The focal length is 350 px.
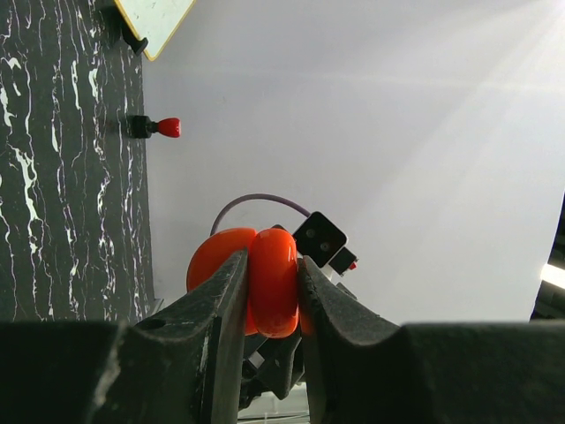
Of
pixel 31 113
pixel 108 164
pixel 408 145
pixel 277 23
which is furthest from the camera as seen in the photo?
pixel 408 145

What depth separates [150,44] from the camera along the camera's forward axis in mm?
577

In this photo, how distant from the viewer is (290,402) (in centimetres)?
75.9

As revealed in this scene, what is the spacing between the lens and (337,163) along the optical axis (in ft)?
2.489

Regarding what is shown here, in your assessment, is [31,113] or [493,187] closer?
[31,113]

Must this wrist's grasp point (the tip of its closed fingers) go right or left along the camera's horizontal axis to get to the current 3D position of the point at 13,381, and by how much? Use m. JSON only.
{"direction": "left", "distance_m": 0.022}

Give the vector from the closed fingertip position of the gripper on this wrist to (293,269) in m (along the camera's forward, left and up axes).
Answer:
(-0.014, -0.009, -0.003)

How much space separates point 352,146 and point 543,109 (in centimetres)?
45.4

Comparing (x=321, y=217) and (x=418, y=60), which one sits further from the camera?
(x=418, y=60)

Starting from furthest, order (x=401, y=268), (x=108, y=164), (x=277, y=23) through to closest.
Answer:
1. (x=401, y=268)
2. (x=277, y=23)
3. (x=108, y=164)

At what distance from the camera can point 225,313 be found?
0.085 metres

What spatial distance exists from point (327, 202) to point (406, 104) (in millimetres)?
273

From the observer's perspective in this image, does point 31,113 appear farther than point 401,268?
No

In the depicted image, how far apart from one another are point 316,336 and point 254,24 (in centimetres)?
74.9

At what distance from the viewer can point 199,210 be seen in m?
0.749

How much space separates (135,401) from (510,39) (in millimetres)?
974

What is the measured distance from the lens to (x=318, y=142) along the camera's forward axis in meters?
0.747

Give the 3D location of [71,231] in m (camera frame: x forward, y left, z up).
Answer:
(0.372, 0.221, -0.019)

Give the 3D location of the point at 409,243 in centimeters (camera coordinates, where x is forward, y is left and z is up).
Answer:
(80.7, -31.1, -6.8)

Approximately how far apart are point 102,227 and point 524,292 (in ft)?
3.166

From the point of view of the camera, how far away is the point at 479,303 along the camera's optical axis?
2.809 ft

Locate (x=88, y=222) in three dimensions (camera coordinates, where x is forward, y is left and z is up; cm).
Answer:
(41.6, 22.7, -0.9)

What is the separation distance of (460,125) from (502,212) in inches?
9.29

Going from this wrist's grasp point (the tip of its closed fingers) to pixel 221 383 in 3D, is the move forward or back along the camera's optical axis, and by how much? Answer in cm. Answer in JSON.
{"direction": "back", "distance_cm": 7.0}

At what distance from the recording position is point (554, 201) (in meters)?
0.824

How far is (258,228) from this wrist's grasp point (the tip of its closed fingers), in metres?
0.627

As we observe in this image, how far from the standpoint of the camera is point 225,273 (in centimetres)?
11.4
